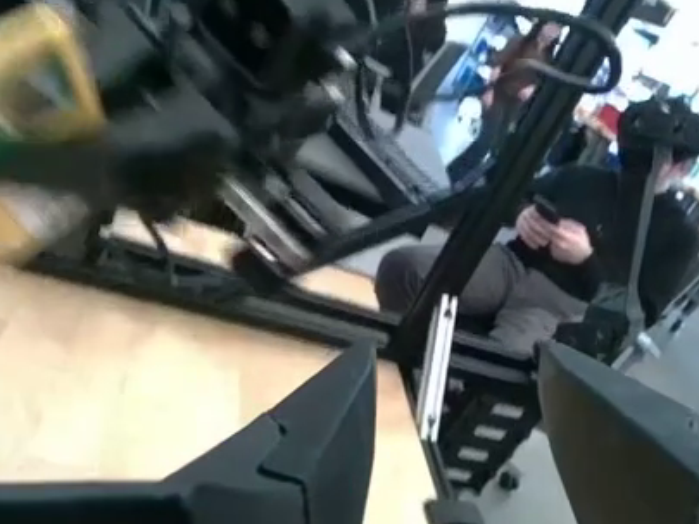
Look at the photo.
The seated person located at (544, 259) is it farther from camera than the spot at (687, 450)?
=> Yes
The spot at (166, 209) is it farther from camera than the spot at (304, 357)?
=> No
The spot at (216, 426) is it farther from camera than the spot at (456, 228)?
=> No
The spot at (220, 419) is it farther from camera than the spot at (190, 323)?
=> No
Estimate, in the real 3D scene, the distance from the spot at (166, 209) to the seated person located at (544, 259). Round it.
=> Just about 142 cm.
